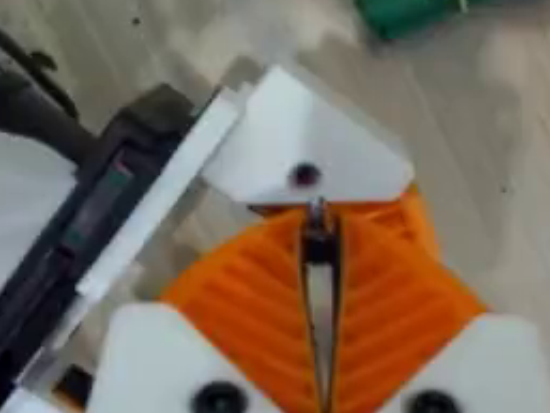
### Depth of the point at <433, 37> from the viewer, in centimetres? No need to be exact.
about 39 cm

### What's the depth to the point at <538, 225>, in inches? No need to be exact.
about 16 in

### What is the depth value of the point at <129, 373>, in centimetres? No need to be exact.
about 14 cm

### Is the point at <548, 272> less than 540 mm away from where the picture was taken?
yes

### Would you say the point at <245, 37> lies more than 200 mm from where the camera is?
yes

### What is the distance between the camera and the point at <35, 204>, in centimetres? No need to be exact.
about 21 cm

